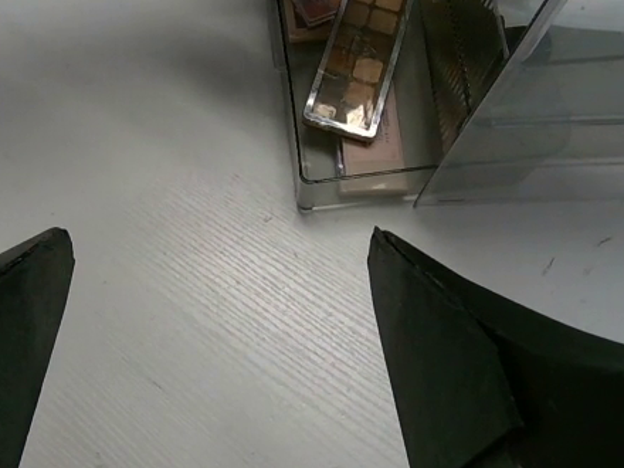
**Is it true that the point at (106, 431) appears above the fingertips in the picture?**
no

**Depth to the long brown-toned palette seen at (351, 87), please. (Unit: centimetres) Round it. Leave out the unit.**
39

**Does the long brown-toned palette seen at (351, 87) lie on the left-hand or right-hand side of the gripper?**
right

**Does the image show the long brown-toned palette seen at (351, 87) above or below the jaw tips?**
above

